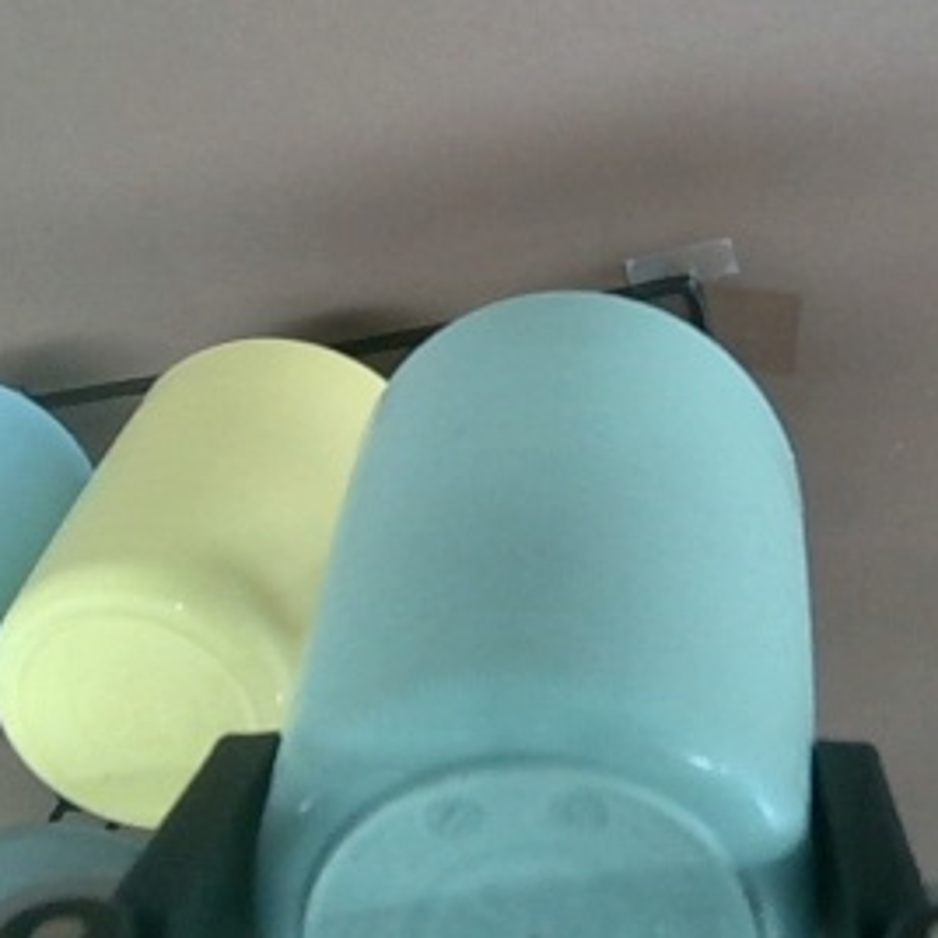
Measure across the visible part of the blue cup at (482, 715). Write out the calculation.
Actual size ≈ 5.5 cm
Edge pixels: (294, 713), (812, 721)
Size in pixels = √((812 - 294)² + (721 - 713)²) = 518 px
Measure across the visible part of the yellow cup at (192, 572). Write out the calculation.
Actual size ≈ 10.1 cm
Edge pixels: (77, 804), (307, 344)
Size in pixels = √((307 - 77)² + (804 - 344)²) = 514 px
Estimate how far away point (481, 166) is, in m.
0.37
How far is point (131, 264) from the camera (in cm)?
38.6
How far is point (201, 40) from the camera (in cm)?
36.9
